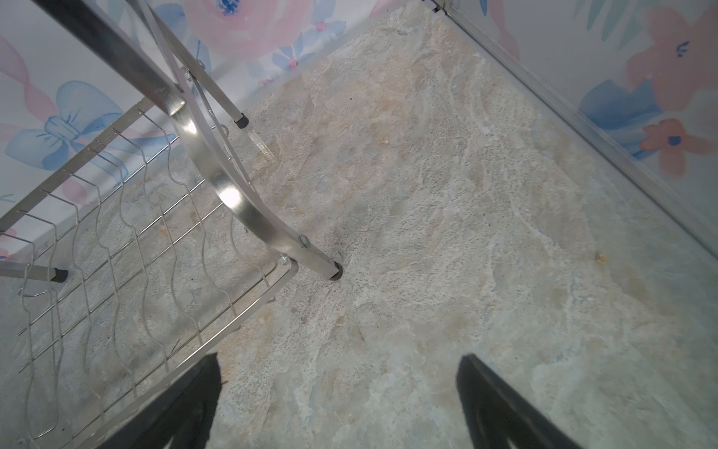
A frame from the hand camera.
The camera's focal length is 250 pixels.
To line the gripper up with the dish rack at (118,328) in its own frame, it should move 25.0 centimeters to the left and 14.2 centimeters down.
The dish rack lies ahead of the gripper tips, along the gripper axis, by 14.9 centimeters.
